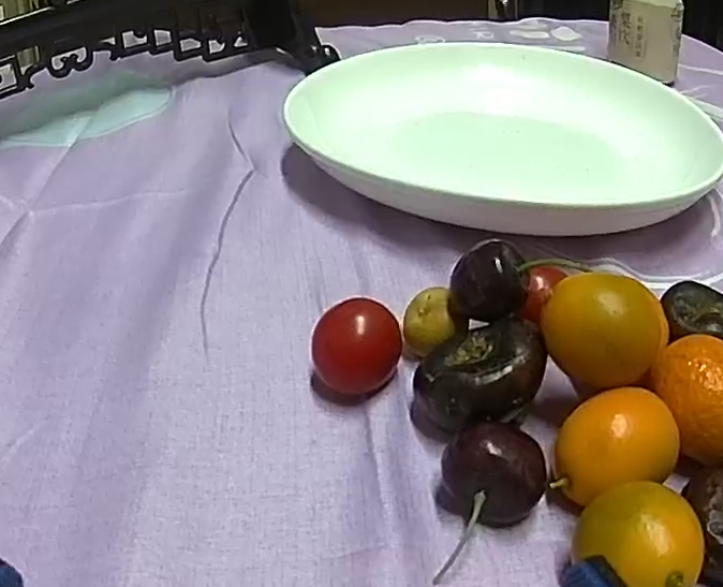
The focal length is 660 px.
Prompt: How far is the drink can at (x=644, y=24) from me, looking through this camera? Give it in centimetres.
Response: Somewhere near 48 centimetres.

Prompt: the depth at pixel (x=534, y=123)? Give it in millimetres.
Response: 414 millimetres, roughly.

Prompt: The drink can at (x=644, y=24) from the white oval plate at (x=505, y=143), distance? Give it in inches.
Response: Looks like 9 inches.

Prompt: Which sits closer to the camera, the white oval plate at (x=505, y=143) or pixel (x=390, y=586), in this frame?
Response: Pixel (x=390, y=586).

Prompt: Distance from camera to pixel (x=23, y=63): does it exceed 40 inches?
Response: Nope.

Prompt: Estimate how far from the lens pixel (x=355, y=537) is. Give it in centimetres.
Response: Approximately 18 centimetres.

